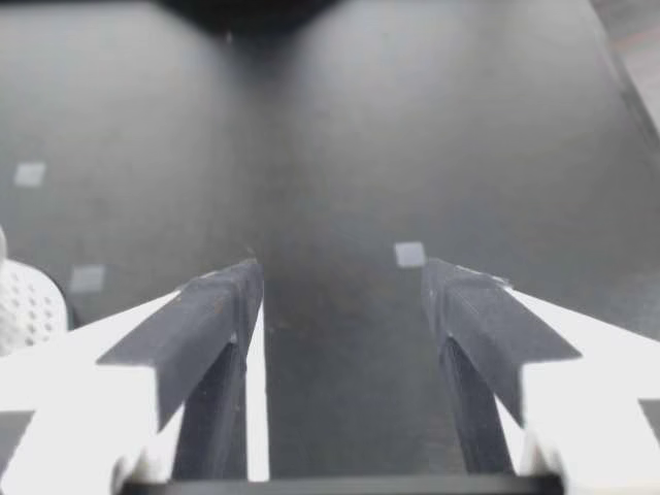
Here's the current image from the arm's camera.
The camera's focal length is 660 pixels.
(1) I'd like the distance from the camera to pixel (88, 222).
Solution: ~17.6 in
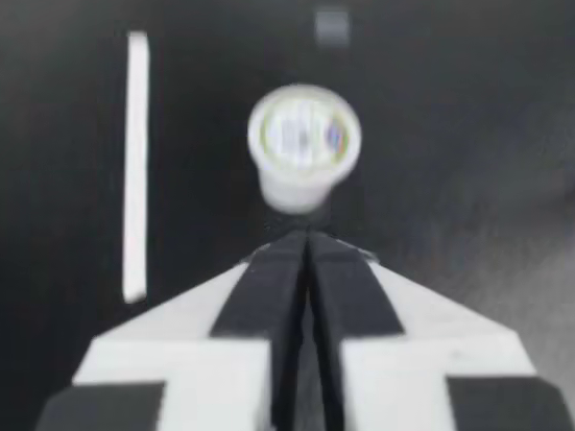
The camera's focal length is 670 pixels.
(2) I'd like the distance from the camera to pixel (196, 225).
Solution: ~12.5 in
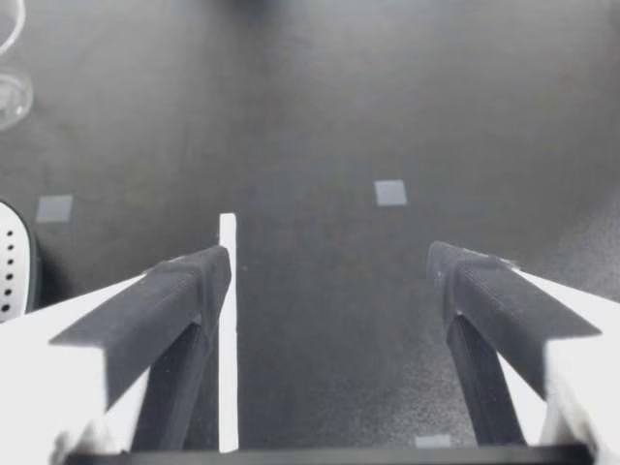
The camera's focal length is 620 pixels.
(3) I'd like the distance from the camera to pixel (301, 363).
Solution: ~13.4 in
